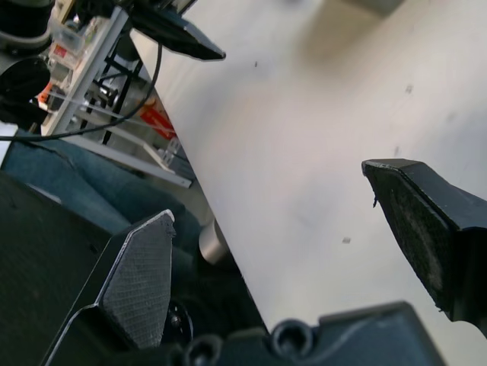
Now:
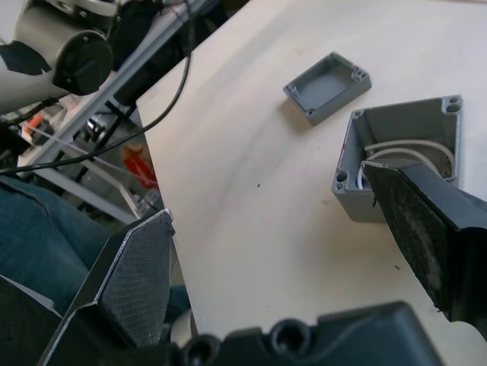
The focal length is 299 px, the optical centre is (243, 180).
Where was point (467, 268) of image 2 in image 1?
on the gripper
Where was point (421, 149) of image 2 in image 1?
out of view
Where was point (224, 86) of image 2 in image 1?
out of view
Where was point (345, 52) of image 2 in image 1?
out of view
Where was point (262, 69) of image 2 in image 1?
out of view
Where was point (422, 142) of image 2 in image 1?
out of view
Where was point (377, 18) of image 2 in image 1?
out of view
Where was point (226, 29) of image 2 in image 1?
out of view
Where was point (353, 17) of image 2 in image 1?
out of view
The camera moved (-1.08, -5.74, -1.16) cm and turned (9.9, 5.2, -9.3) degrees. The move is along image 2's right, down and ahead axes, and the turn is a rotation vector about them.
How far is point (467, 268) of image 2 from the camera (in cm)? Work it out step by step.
In image 1: it moves with the camera, so can't triangulate
Estimated depth ≈ 6.3 cm
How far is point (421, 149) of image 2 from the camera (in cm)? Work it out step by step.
In image 1: out of view, so can't triangulate
Estimated depth ≈ 20.2 cm
